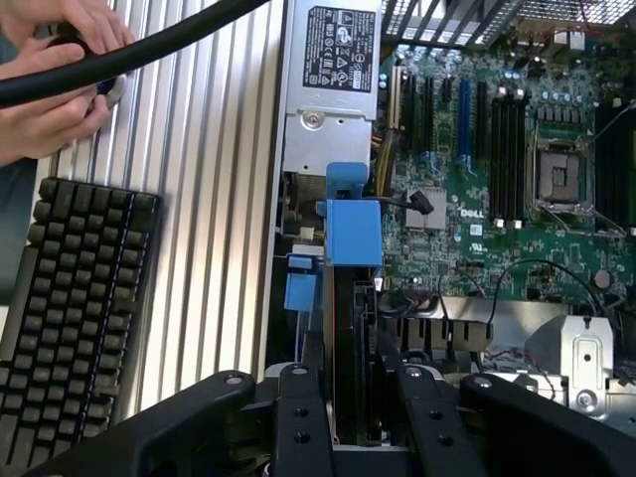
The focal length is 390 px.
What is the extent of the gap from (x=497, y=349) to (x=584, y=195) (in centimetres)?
20.5

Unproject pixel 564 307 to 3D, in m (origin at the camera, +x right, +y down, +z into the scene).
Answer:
(0.283, 0.074, 0.443)

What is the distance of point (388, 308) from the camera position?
0.423 meters

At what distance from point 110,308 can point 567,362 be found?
1.472 ft

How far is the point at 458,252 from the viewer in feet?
1.435

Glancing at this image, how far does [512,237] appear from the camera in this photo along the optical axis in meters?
0.442

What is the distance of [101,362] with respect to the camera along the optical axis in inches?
15.40

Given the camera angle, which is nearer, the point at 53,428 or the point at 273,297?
the point at 273,297

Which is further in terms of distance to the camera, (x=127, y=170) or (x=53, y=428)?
(x=127, y=170)

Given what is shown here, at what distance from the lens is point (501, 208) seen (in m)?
0.439

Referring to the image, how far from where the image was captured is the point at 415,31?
43.7 centimetres

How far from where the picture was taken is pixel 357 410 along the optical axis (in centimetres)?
12.8

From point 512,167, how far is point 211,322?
384 mm

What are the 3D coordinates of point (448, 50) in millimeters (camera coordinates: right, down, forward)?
(155, -227, 458)

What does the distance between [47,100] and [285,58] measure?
266 mm

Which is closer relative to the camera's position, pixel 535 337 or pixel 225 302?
pixel 535 337

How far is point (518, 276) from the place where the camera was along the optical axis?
438 millimetres

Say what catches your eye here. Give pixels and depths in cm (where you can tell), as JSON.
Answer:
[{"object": "black cable", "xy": [169, 45]}, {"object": "disk", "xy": [354, 338], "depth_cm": 13.1}, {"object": "keyboard", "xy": [74, 309], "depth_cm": 39.6}]
